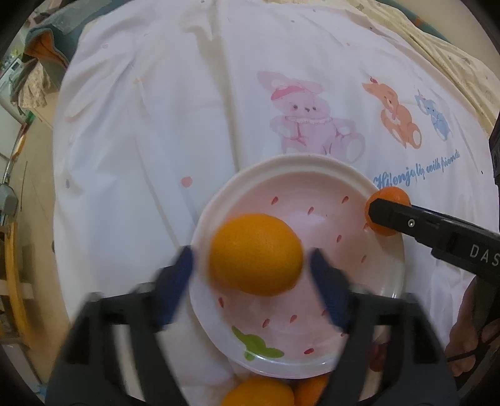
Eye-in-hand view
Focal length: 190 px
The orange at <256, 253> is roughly 6.1cm across.
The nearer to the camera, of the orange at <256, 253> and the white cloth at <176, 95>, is the orange.
